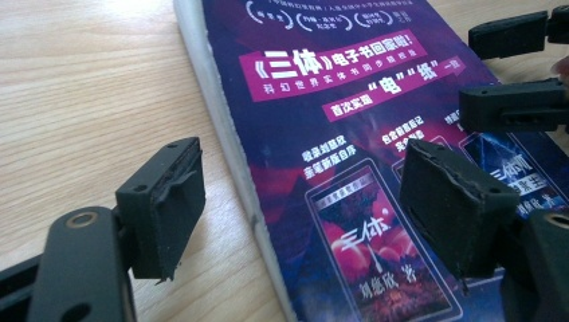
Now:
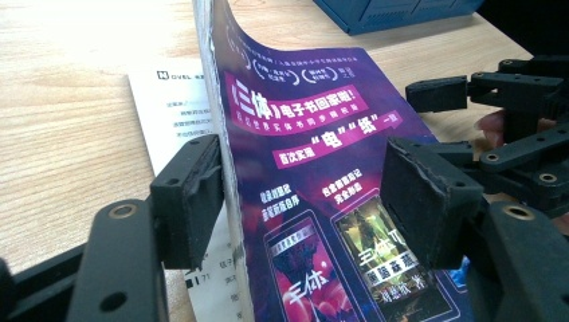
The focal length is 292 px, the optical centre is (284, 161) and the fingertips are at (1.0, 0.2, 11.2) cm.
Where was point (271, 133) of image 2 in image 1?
[321, 87]
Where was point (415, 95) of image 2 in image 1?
[480, 39]
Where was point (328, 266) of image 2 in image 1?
[390, 213]
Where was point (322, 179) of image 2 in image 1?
[382, 126]
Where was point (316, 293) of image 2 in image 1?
[375, 239]
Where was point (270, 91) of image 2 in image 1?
[319, 43]
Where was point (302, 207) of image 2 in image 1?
[360, 156]
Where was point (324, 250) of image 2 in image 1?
[385, 197]
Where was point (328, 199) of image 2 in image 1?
[388, 146]
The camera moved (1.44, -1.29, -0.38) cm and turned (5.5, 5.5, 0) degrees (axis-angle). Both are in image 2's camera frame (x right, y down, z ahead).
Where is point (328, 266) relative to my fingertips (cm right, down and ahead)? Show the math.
In image 1: (390, 213)
Lens distortion: small
Corrected for the turn = (390, 213) rotated by (-5.5, -5.5, 0) degrees = (361, 241)
Shift in x = 361 - 328 = 33 px
Pixels from centre = 361 - 284 = 77 px
Depth = (focal length * move right - pixels from centre * move ahead) / shift = (292 * 1.44 - 77 * (-0.38)) / 33 = (420.48 - (-29.26)) / 33 = 449.74 / 33 = 13.6 cm
Right of the camera = (x - centre x) * depth / focal length = (328 - 284) * 13.6 / 292 = 2.0 cm
Down from the camera = (y - centre y) * depth / focal length = (266 - 161) * 13.6 / 292 = 4.9 cm
From the fingertips = (right, down, depth) - fingertips = (2.0, 4.9, 13.6) - (1.0, 0.2, 11.2) = (1.0, 4.7, 2.4) cm
If I closed now, would that point be between the fingertips? no
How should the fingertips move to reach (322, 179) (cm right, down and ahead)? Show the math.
In image 1: (382, 126)
Lens distortion: small
Corrected for the turn = (382, 126) rotated by (-5.5, -5.5, 0) degrees = (351, 155)
Shift in x = 351 - 322 = 29 px
Pixels from centre = 351 - 284 = 67 px
Depth = (focal length * move right - pixels from centre * move ahead) / shift = (292 * 1.44 - 67 * (-0.38)) / 29 = (420.48 - (-25.46)) / 29 = 445.94 / 29 = 15.4 cm
Right of the camera = (x - centre x) * depth / focal length = (322 - 284) * 15.4 / 292 = 2.0 cm
Down from the camera = (y - centre y) * depth / focal length = (179 - 161) * 15.4 / 292 = 0.9 cm
From the fingertips = (right, down, depth) - fingertips = (2.0, 0.9, 15.4) - (1.0, 0.2, 11.2) = (1.0, 0.7, 4.2) cm
If I closed now, would that point be between the fingertips? no
